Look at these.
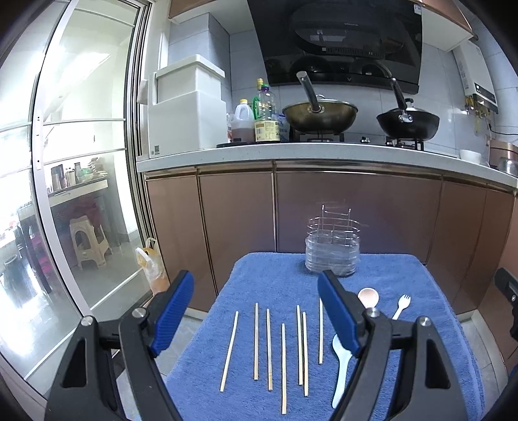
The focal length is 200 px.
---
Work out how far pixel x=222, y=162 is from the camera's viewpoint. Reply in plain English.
58.6 cm from the camera.
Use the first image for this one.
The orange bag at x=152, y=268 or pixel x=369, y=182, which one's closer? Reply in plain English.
That's pixel x=369, y=182.
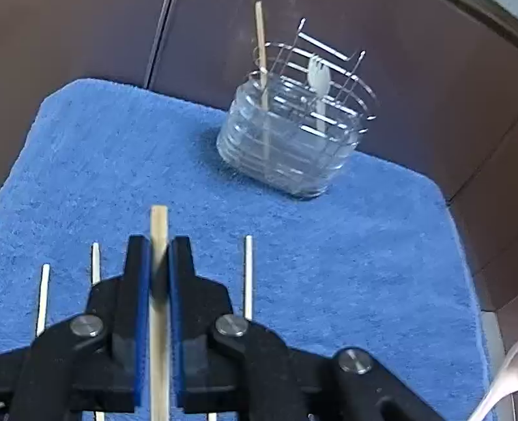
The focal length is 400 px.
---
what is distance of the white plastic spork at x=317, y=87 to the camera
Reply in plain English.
The camera is 34.6 cm from the white plastic spork at x=317, y=87.
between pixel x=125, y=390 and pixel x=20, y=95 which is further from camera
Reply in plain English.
Pixel x=20, y=95 is further away.
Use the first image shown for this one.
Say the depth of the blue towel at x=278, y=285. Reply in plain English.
I'd say 47.4 cm.
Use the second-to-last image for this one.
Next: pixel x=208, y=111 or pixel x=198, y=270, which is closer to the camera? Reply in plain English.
Pixel x=208, y=111, it seems.
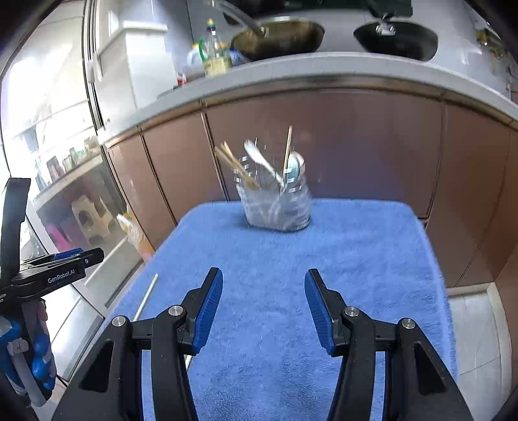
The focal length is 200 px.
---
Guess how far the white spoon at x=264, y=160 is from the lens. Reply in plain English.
Estimated at 35.3 cm.
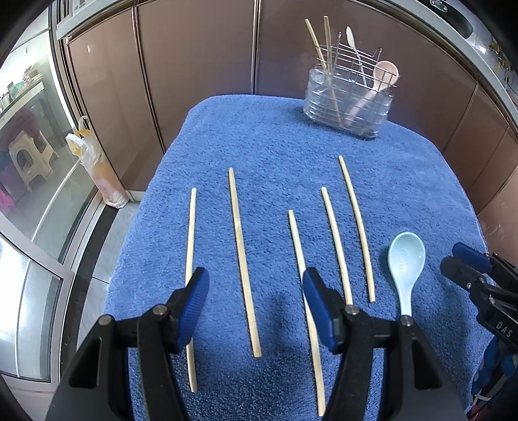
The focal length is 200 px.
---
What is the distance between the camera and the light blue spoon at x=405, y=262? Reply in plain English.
Its depth is about 15.2 cm.
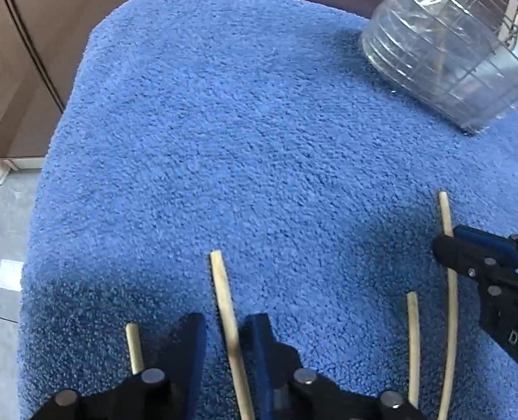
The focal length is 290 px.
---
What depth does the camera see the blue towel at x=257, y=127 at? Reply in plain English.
It's roughly 15.2 cm from the lens.
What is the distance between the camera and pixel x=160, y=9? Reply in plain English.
Estimated at 17.8 cm.
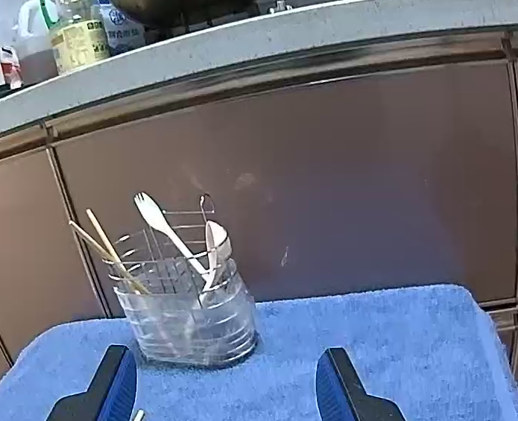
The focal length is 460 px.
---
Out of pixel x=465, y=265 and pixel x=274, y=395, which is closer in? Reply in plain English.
Pixel x=274, y=395 is closest.
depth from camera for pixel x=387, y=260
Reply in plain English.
Looks like 52.6 cm.
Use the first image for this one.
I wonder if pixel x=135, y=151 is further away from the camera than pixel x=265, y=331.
yep
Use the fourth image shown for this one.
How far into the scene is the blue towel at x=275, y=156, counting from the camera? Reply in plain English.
Close to 24.4 cm.
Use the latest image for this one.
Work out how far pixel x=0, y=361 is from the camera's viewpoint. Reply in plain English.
Looks like 71.5 cm.
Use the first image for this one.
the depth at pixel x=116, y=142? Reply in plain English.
75.5 cm.
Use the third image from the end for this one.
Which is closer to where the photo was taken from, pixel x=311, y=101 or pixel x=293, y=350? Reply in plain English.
Pretty sure it's pixel x=293, y=350.
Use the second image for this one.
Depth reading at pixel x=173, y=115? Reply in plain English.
About 46.9 cm.
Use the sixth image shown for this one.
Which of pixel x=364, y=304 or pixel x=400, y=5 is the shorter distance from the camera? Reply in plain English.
Pixel x=400, y=5 is nearer the lens.
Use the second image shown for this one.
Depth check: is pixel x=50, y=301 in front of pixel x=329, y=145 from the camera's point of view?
yep
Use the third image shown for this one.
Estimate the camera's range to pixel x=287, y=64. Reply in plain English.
I'd estimate 30.0 cm.
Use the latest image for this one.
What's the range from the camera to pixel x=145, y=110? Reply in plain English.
Approximately 51.1 cm.
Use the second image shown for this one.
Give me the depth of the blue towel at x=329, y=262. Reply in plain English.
That's 42.8 cm.
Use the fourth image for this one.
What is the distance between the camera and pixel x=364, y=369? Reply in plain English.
That's 4.2 cm.
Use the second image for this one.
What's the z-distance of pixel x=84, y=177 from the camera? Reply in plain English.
Approximately 36.4 cm.
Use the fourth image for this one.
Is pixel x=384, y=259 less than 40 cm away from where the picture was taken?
yep
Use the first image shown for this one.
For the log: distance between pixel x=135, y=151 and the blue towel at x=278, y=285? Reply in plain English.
About 91.3 cm.
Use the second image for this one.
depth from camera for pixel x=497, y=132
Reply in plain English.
About 56.5 cm.
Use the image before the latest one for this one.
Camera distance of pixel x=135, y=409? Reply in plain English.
Depth: 5.5 cm.
